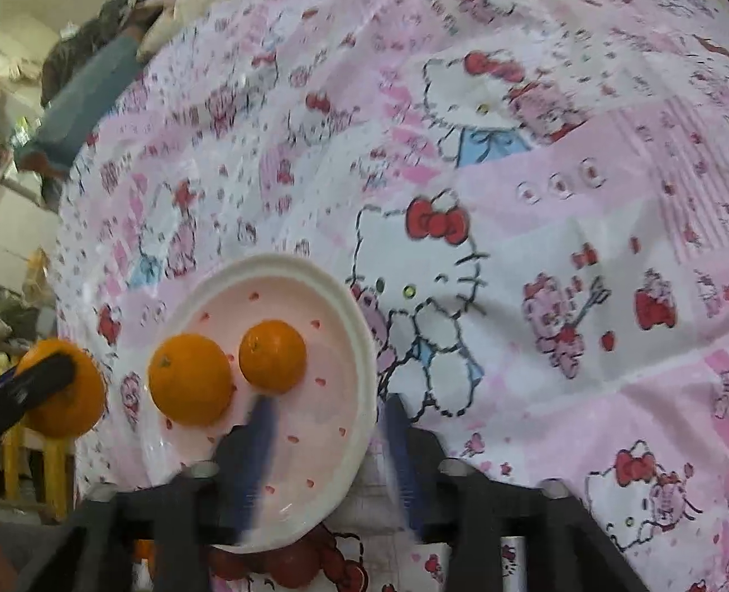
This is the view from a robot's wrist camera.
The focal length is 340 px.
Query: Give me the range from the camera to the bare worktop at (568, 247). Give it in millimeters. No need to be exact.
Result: no bare worktop in view
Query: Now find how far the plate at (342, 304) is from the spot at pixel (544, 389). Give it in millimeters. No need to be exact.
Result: about 119 mm
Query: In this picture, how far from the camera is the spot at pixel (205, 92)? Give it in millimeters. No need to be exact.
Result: about 349 mm
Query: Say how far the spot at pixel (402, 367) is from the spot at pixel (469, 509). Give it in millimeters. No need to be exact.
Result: about 118 mm
